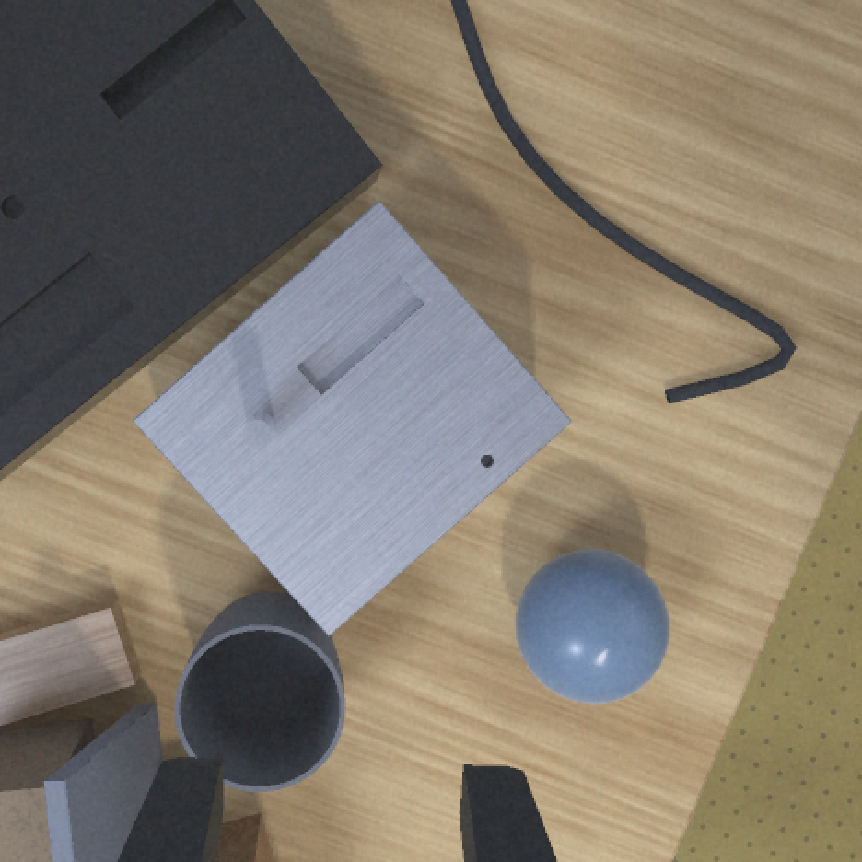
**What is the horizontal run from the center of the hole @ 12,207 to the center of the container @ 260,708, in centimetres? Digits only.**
19

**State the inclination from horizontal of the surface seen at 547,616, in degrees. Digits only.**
50

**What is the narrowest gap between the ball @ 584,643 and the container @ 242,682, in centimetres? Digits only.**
7

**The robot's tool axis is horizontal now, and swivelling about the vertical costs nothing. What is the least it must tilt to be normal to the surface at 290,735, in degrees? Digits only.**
4

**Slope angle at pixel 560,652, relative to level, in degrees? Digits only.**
36

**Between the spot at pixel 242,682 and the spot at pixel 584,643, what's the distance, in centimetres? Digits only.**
13

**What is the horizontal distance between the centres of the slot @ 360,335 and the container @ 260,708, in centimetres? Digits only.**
13

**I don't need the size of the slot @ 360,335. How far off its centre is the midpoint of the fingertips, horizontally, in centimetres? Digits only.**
4

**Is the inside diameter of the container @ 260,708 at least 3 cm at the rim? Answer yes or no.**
yes

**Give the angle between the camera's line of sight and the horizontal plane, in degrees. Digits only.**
83

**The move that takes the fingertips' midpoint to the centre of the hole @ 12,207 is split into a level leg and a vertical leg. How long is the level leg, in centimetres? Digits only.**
13

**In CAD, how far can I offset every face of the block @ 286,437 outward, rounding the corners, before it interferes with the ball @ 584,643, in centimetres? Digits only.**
4

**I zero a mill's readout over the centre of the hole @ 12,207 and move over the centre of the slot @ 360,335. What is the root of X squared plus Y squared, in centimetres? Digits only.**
12

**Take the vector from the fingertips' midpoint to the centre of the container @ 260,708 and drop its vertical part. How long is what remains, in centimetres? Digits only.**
9

